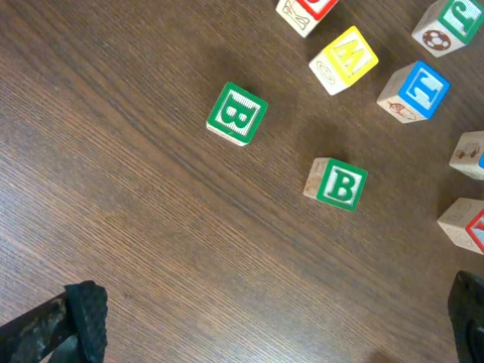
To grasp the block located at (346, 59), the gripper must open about 0.039 m.
